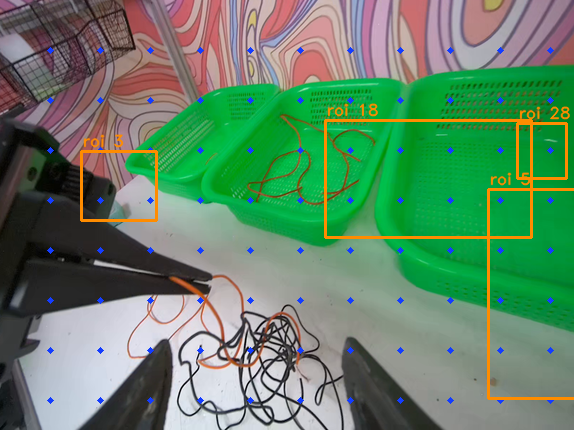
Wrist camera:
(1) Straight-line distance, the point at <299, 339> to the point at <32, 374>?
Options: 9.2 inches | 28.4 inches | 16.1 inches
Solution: 16.1 inches
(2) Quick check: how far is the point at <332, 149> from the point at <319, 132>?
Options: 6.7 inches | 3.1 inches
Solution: 3.1 inches
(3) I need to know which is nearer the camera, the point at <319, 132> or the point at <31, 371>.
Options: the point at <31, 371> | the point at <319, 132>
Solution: the point at <31, 371>
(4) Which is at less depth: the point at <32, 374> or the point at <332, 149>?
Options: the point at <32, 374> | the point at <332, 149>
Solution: the point at <32, 374>
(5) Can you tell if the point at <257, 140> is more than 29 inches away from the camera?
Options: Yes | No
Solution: No
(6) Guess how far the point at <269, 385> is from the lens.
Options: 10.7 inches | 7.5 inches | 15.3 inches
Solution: 10.7 inches
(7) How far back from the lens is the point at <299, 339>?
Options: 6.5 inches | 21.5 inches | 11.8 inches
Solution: 11.8 inches
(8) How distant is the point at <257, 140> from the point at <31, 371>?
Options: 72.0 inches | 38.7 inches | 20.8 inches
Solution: 20.8 inches
